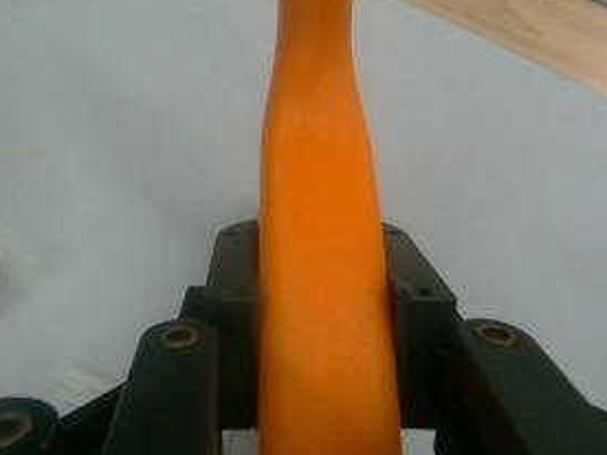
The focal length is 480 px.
orange handle pixel	(324, 333)
point (84, 346) depth (from camera)	0.15m
